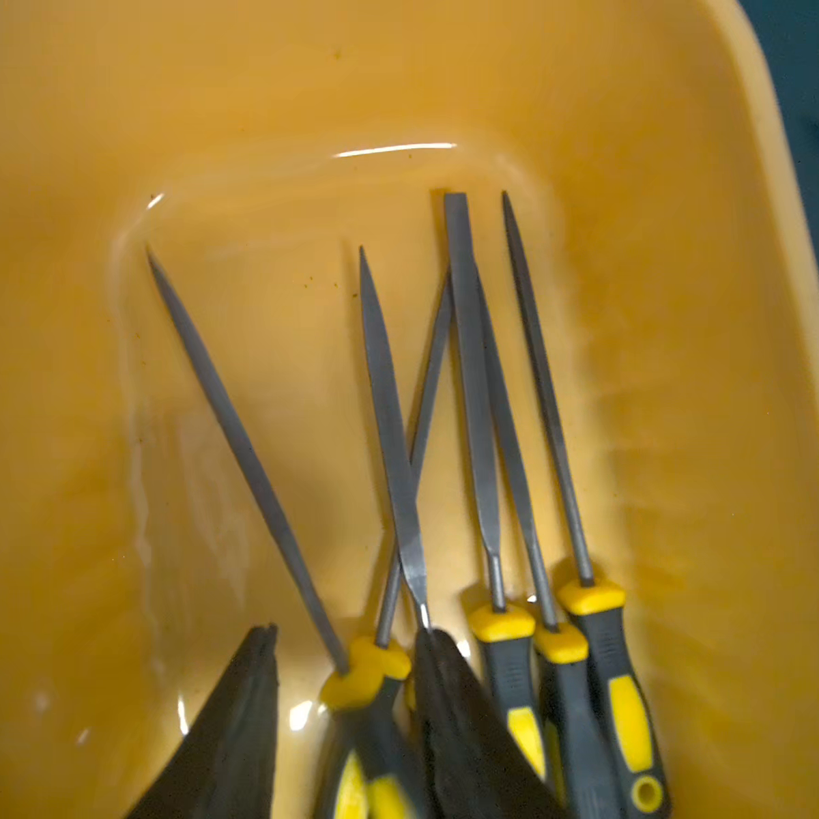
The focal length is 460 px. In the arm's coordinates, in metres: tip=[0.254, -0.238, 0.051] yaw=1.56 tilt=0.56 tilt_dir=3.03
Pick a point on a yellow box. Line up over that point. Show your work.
Yellow box: at (78, 132)
Spot straight below the gripper: (344, 596)
Gap right in the picture ~ -0.063 m
Gap up in the picture ~ 0.110 m
Picture right, in the arm's axes = (cos(yaw), sin(yaw)) = (cos(1.56), sin(1.56)) = (0.011, 1.000)
Picture up, in the arm's axes = (-sin(yaw), cos(yaw)) = (-1.000, 0.011)
Move = gap right * picture right + gap up * picture up = -0.063 * (0.011, 1.000) + 0.110 * (-1.000, 0.011) = (-0.111, -0.062) m
Goal = tip + move = (0.254, -0.238) + (-0.111, -0.062) = (0.143, -0.300) m
Distance to move = sqrt((-0.111)**2 + (-0.062)**2) = 0.127 m
Already lined up (within 0.02 m)? 0.127 >= 0.02, so no
